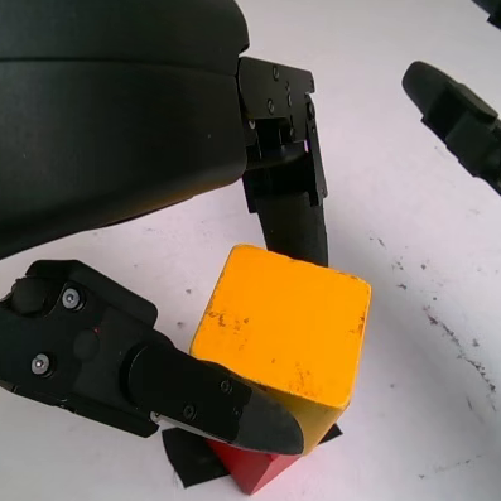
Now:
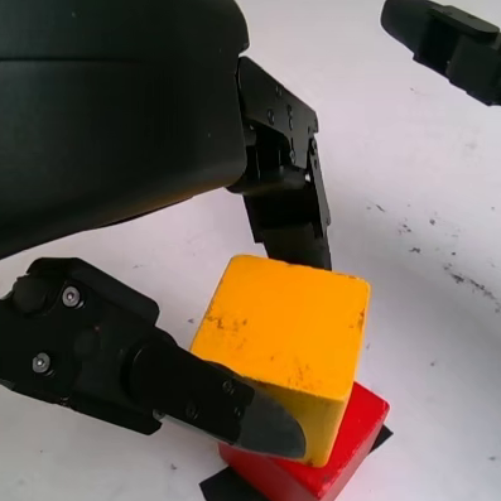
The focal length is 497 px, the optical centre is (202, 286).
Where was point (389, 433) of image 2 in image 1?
[339, 432]
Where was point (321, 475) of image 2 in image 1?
hidden
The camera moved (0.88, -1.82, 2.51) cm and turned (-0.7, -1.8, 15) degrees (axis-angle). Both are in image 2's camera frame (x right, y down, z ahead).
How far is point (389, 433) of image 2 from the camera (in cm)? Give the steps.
In image 1: (339, 432)
Lens distortion: small
Without the rotation = (339, 432) rotated by (0.7, 1.8, -15) degrees = (388, 384)
Disparity in y = 384 − 433 = -49 px
Pixels from centre = 384 − 286 = 98 px
Depth = (focal length × move down − pixels from centre × move ahead) / disparity = (497 × (-1.82) − 98 × 2.51) / (-49) = (-904.54 − 245.98) / (-49) = -1150.52 / (-49) = 23.5 cm
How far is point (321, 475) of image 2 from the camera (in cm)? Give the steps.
In image 1: hidden, so can't triangulate
Estimated depth ≈ 17.3 cm
